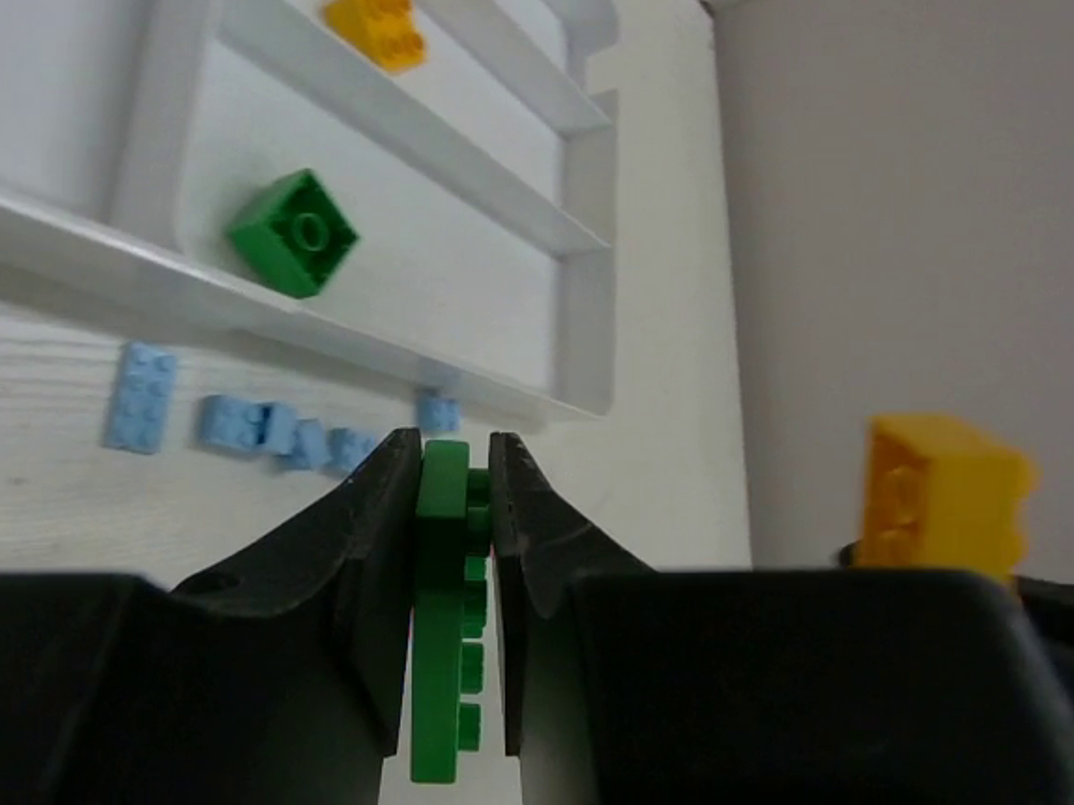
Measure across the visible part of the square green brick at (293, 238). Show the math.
Real size ≈ 3.6 cm
Edge pixels: (254, 270), (335, 205)
Apparent size = sqrt((335 - 254)^2 + (270 - 205)^2) = 104 px
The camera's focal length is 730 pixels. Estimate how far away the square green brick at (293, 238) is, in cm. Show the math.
Depth = focal length * real size / apparent size = 730 * 3.6 / 104 = 25.3 cm
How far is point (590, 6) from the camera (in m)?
0.45
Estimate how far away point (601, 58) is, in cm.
51.3
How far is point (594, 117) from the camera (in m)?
0.43
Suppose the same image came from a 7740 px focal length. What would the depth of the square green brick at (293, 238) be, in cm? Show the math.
Depth = focal length * real size / apparent size = 7740 * 3.6 / 104 = 267.9 cm
